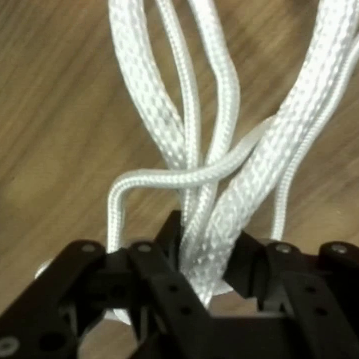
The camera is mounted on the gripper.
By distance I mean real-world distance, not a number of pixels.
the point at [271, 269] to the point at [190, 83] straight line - 97 millimeters
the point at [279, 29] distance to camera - 193 millimeters
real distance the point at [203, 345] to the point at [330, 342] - 27 millimeters
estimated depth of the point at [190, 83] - 180 millimeters
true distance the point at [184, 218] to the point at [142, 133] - 67 millimeters
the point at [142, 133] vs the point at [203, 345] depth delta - 127 millimeters
